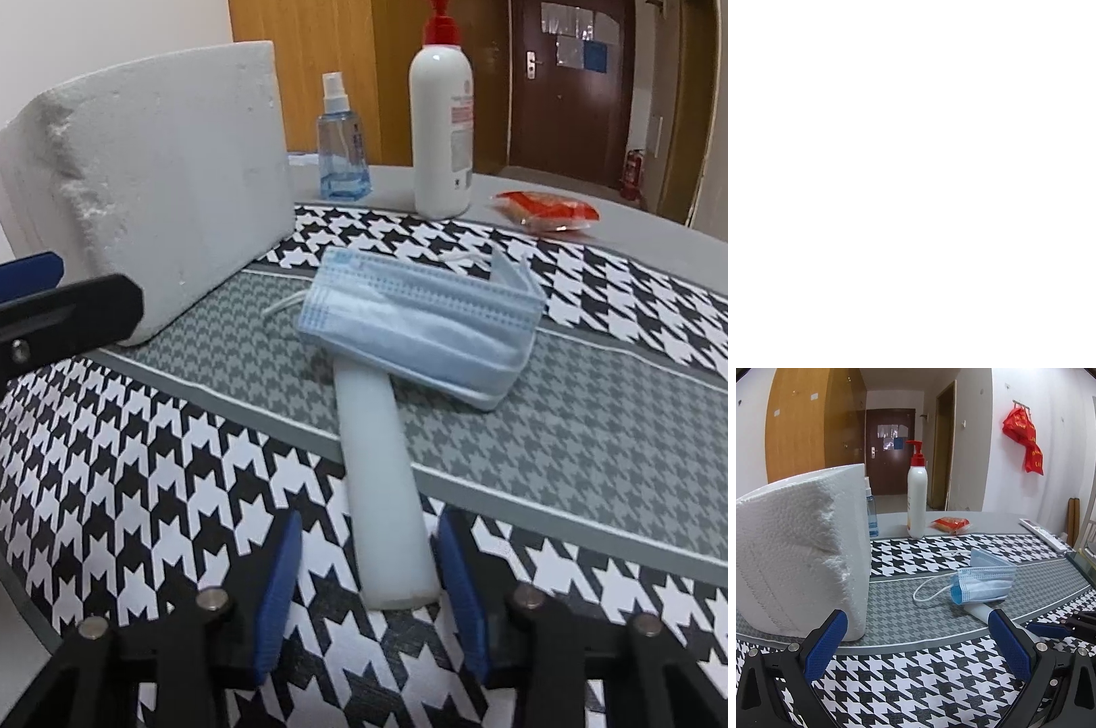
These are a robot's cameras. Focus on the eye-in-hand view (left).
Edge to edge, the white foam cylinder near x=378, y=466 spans 0.02m.
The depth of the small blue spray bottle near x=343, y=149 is 0.32m.
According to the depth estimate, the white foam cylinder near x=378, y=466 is 0.14m from the camera.
